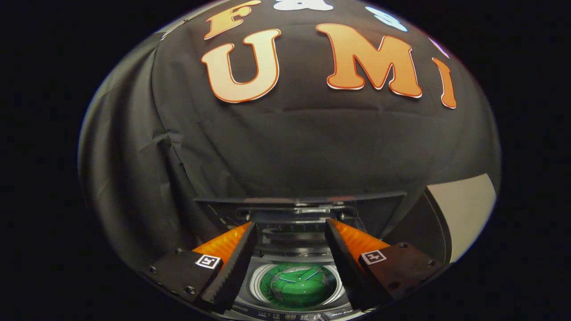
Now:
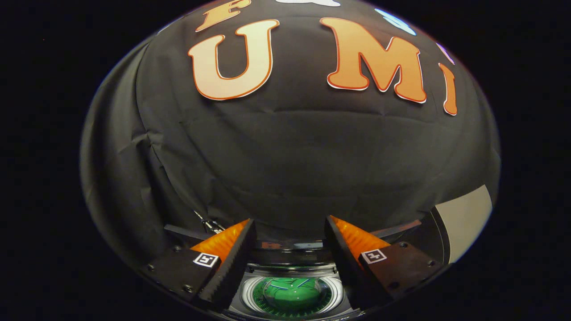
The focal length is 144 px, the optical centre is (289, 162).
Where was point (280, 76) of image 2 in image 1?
[286, 80]
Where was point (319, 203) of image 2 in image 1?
[327, 196]
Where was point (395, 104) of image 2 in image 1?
[392, 100]
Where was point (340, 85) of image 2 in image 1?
[339, 86]
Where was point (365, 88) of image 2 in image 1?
[362, 87]
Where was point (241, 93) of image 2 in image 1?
[254, 96]
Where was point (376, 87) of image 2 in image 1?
[372, 85]
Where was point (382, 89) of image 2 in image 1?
[377, 87]
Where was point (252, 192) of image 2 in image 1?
[265, 186]
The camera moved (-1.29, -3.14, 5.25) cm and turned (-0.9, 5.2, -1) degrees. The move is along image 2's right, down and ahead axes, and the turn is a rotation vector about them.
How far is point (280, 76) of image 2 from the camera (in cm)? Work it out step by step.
Same point in image 1: (286, 80)
Lens distortion: too large to triangulate
Depth: about 31.3 cm
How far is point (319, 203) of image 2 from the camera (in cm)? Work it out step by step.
Same point in image 1: (327, 196)
Lens distortion: too large to triangulate
Depth: about 56.9 cm
